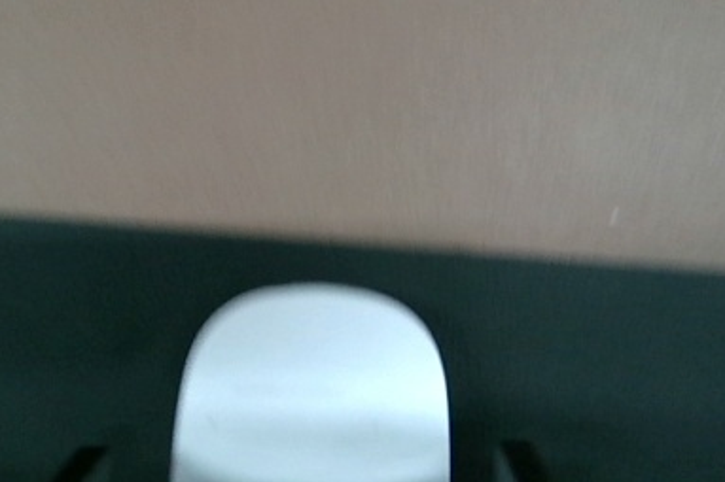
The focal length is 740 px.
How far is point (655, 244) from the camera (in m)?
0.170
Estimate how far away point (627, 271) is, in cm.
17.0
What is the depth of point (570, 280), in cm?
17.0
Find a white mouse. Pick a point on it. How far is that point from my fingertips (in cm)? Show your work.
Where the fingertips would meet: at (308, 464), depth ≈ 16.4 cm
White mouse: at (307, 369), depth ≈ 15.9 cm
Ahead = object depth − fingertip depth = 15.9 − 16.4 = -0.5 cm
Right of the fingertips ≈ 0.0 cm
Down from the fingertips ≈ -2.3 cm
Straight-line distance = √(ahead² + right² + down²) = √((-0.5)² + 0.0² + (-2.3)²) = 2.4 cm
